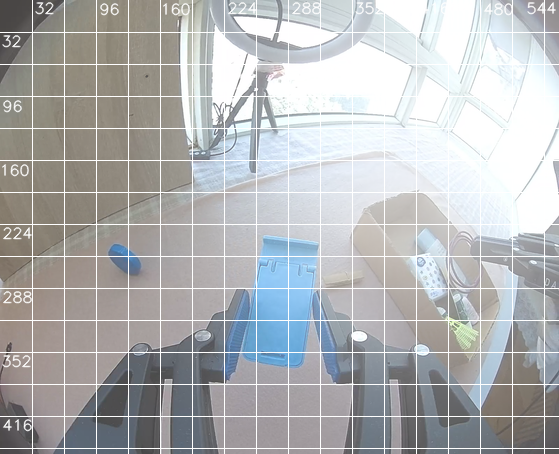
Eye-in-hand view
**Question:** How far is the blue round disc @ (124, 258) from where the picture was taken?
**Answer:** Approximately 209 mm.

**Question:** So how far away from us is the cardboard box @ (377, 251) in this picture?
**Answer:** Approximately 266 mm.

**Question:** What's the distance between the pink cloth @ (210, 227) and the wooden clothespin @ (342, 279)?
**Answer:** Approximately 198 mm.

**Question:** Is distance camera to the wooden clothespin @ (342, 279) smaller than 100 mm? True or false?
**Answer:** False.

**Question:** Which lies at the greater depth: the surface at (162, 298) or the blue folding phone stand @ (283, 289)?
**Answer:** The surface at (162, 298).

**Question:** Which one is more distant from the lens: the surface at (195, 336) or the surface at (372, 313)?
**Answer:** The surface at (372, 313).

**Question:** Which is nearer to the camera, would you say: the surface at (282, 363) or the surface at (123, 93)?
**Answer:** The surface at (282, 363).

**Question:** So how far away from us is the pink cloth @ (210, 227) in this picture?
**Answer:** Approximately 302 mm.

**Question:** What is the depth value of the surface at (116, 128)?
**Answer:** Approximately 220 mm.

